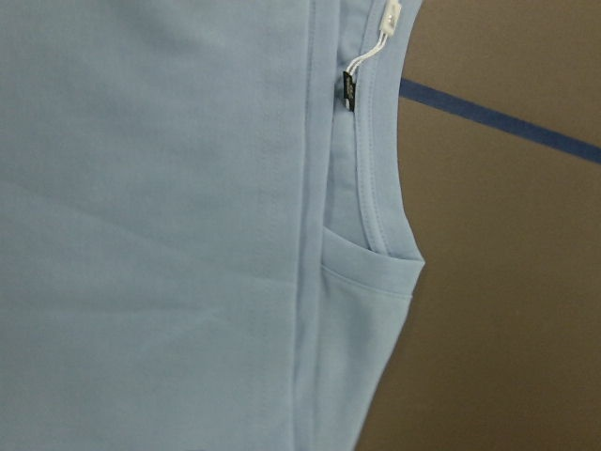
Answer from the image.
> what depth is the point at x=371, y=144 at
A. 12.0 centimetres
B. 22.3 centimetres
B
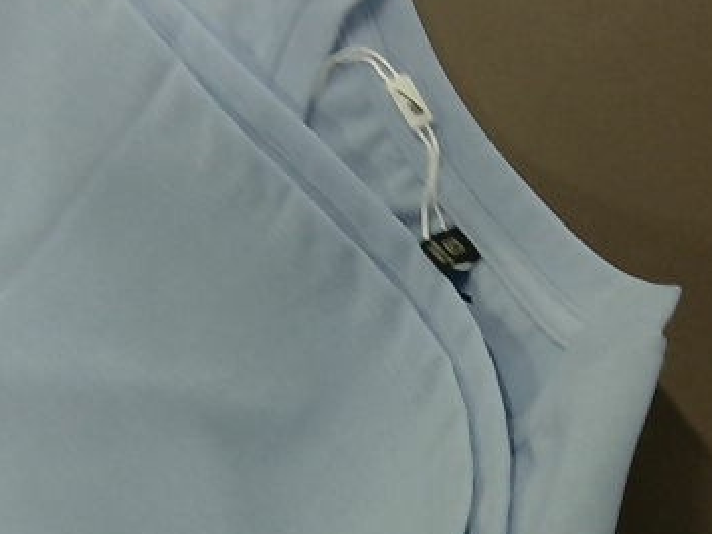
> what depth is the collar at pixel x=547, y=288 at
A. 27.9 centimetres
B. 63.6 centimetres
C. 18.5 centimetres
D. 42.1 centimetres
A
